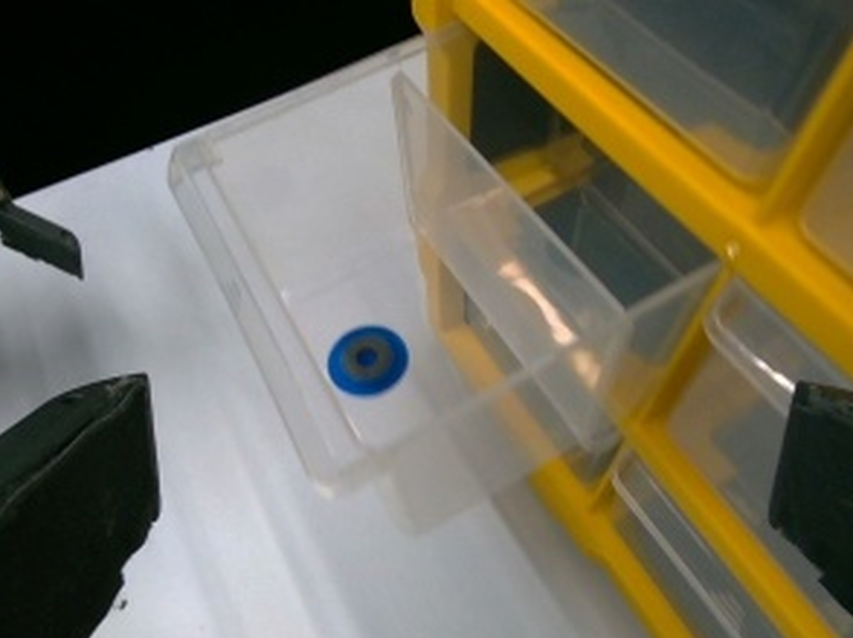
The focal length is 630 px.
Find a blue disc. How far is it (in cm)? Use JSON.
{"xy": [367, 358], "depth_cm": 22.7}
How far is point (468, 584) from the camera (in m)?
0.30
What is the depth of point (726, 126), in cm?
13.5
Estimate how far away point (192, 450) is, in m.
0.35
